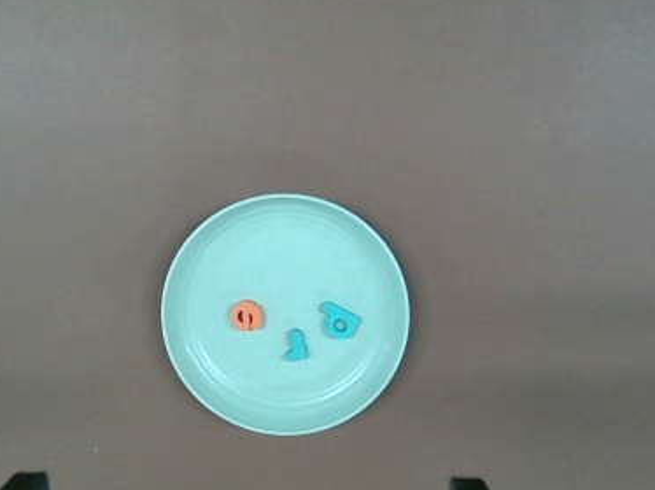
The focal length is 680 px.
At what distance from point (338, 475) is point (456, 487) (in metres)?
0.469

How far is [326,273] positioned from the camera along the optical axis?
1.825ft

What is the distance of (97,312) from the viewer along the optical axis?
0.565 meters

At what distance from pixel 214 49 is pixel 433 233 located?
0.230 meters

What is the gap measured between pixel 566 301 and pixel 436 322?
0.107 metres

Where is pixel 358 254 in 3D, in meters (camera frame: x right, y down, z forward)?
(0.024, 0.008, 0.551)

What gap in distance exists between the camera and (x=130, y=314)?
0.565 meters

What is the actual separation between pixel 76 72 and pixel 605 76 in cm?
42.1

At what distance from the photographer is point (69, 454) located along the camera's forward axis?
583mm

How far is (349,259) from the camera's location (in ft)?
1.817

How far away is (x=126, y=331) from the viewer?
56.8cm

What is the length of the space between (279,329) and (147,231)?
0.445ft

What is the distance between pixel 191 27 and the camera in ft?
1.749

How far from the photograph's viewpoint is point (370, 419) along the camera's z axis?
578 mm

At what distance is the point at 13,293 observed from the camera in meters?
0.563

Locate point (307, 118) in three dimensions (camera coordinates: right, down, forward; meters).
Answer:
(-0.017, -0.102, 0.544)

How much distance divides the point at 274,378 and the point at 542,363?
0.224 meters

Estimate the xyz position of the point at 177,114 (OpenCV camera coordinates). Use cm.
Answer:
(-12.1, -10.5, 54.3)
